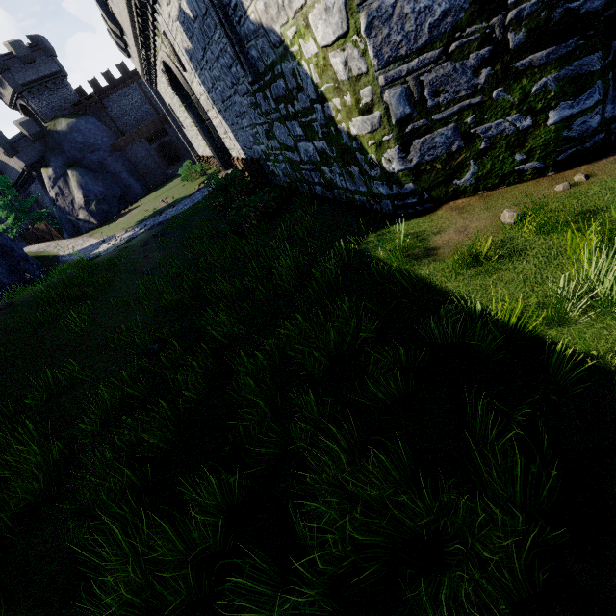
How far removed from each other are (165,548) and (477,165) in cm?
699

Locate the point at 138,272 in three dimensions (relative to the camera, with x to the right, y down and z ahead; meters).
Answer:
(-6.03, -1.25, 10.94)

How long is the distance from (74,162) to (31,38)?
13.1 metres

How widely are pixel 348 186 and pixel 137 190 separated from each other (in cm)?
3709

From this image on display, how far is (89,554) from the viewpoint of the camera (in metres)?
3.37

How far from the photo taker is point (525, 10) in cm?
395

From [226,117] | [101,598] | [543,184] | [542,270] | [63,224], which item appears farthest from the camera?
[63,224]

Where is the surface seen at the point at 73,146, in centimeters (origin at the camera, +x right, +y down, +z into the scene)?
(-2592, -1783, 3406)

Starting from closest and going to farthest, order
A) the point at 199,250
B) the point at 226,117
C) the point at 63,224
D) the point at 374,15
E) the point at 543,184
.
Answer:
1. the point at 374,15
2. the point at 543,184
3. the point at 199,250
4. the point at 226,117
5. the point at 63,224

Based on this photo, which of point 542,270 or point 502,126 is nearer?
point 542,270

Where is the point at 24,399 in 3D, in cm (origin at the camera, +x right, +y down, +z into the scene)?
(-523, 170, 568)

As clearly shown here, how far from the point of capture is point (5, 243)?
71.5ft

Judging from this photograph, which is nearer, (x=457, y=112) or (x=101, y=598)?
(x=101, y=598)

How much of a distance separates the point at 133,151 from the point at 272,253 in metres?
38.8

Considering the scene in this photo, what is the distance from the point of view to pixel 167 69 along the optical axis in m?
17.5

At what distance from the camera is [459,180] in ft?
18.3

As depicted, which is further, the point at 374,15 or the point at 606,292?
the point at 374,15

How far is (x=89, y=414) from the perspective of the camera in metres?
5.23

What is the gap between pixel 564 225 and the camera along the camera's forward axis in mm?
4113

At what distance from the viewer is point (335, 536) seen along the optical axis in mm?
2490

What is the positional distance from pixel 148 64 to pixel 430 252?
88.8 feet

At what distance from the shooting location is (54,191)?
34.6 meters

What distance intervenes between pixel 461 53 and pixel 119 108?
4882 centimetres
